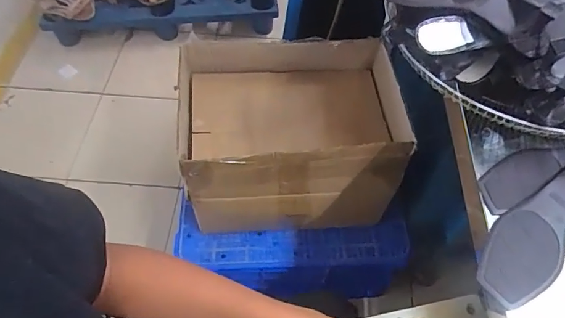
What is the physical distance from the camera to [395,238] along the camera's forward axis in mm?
955

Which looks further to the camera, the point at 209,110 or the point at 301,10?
the point at 301,10

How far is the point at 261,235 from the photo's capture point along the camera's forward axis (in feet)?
3.318

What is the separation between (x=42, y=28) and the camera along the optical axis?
1.703 metres

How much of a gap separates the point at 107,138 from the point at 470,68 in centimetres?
148.8

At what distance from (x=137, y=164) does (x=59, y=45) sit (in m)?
0.612

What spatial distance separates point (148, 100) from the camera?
64.69 inches

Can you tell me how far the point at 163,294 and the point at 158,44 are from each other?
158.5 centimetres

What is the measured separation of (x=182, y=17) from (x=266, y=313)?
62.21 inches

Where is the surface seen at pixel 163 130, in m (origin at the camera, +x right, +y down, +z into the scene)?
(-0.481, -0.116, 1.655)

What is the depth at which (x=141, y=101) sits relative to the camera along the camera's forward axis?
1.651m

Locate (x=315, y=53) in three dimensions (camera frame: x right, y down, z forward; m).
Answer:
(0.074, -0.235, 0.918)

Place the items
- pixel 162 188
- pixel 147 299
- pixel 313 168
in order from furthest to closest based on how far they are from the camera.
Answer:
pixel 162 188
pixel 313 168
pixel 147 299

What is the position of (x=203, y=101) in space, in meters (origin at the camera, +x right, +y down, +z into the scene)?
(-0.174, -0.125, 0.903)

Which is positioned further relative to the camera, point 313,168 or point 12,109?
point 12,109

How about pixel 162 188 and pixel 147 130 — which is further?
pixel 147 130

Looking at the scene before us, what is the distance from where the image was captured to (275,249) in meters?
1.012

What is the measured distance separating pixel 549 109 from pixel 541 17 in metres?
0.105

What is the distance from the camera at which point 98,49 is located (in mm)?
1770

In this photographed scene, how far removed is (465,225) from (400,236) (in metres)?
0.199

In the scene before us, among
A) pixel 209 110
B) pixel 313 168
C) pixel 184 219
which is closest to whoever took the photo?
pixel 313 168

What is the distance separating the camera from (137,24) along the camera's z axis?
68.70 inches

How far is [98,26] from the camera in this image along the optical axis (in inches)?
70.56
